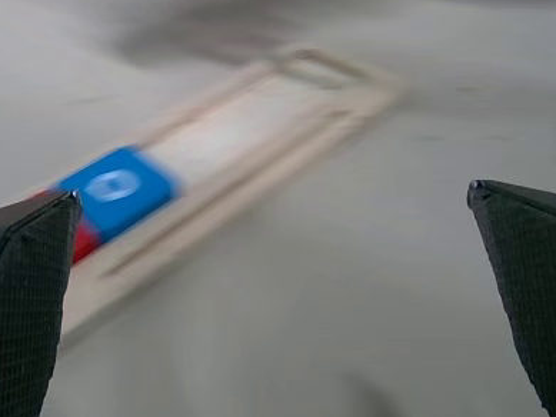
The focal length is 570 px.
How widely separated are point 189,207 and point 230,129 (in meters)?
0.047

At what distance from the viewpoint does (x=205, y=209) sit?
181 mm

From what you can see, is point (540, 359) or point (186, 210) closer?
point (540, 359)

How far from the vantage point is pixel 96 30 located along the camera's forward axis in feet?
0.931

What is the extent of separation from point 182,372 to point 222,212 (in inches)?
2.16

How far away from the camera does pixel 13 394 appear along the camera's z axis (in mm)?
70

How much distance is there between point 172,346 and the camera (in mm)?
149

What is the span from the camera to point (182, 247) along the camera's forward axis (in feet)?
0.554

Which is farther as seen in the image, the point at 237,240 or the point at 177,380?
the point at 237,240

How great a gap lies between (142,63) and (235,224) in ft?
0.383

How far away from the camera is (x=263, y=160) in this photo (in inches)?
7.77

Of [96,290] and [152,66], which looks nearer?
[96,290]

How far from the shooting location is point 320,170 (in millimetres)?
200

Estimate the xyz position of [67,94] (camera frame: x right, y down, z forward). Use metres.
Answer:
(-0.093, -0.050, 0.241)

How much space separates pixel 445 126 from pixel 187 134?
3.82 inches

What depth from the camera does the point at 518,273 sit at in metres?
0.092

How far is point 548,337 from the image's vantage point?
0.275ft

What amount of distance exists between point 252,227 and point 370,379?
0.061m

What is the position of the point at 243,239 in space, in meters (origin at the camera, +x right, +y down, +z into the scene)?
(-0.011, 0.009, 0.177)

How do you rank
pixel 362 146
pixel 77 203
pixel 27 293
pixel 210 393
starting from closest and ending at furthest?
pixel 27 293, pixel 77 203, pixel 210 393, pixel 362 146

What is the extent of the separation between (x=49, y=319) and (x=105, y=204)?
9.4cm

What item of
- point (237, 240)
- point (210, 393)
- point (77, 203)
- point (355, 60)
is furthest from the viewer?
point (355, 60)

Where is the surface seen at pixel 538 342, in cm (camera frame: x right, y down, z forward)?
(3.8, 1.9, 8.7)
